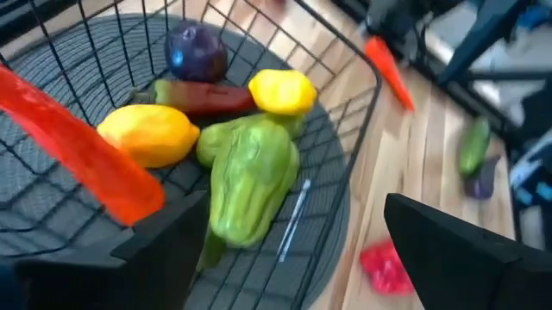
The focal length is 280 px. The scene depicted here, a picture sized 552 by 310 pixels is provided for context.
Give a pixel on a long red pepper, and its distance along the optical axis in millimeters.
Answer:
[82,150], 181 millimeters

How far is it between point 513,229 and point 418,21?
412mm

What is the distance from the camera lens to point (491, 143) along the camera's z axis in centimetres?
58.4

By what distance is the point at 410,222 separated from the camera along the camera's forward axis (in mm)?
90

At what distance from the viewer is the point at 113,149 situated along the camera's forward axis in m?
0.196

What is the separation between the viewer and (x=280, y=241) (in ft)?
0.961

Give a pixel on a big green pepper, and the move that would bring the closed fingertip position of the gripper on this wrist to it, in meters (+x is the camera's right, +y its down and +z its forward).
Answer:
[251,176], offset (-0.030, -0.005, 0.099)

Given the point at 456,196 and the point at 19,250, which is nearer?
the point at 19,250

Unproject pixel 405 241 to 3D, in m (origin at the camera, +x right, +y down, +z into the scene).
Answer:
(0.043, 0.028, 0.093)

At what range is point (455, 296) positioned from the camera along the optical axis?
0.072 meters

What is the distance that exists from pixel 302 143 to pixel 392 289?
0.639ft

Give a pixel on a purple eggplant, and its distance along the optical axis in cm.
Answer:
[197, 53], 27.5 cm

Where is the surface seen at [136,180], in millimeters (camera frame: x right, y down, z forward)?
(-106, 17, 208)

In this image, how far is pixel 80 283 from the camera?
0.143 ft

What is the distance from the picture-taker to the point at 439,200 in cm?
43.7

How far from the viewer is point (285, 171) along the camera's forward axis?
0.744 feet

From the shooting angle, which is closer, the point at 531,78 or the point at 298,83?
the point at 298,83

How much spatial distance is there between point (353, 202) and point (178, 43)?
0.272 m

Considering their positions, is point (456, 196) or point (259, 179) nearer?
point (259, 179)

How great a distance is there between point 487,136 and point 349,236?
1.255 feet

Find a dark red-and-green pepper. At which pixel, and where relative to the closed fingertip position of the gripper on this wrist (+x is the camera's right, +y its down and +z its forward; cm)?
(203, 96), offset (-8.5, -8.1, 16.9)
